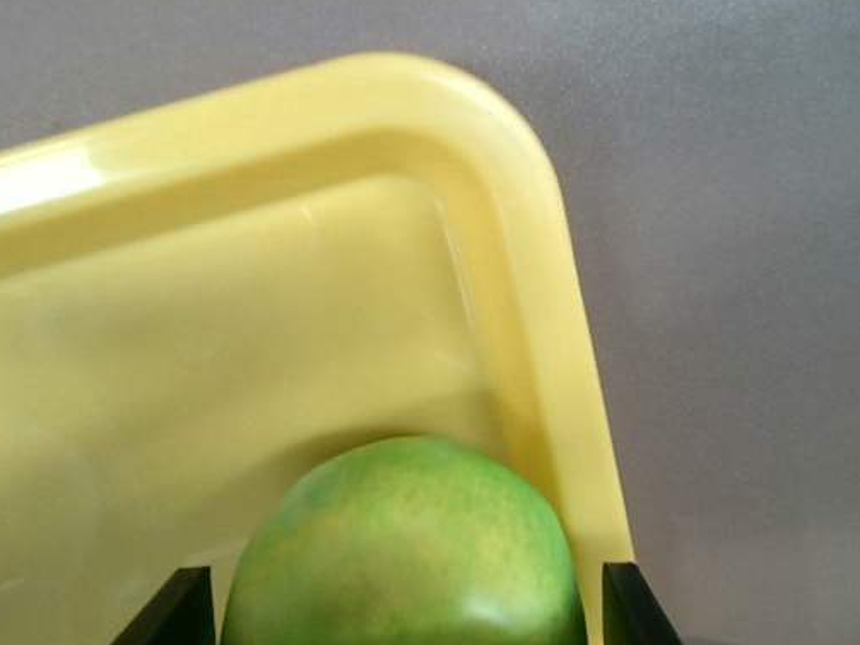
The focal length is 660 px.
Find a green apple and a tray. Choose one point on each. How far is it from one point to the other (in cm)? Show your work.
Green apple: at (404, 603), depth ≈ 12.1 cm
Tray: at (176, 303), depth ≈ 16.4 cm
Difference in the image plane ≈ 8.2 cm
Depth difference = 16.4 − 12.1 = 4.3 cm
Distance = √(difference in the image plane² + depth difference²) = √(8.2² + 4.3²) = 9.3 cm
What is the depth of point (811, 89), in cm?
16.4
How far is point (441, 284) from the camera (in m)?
0.166
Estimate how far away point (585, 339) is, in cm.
14.6
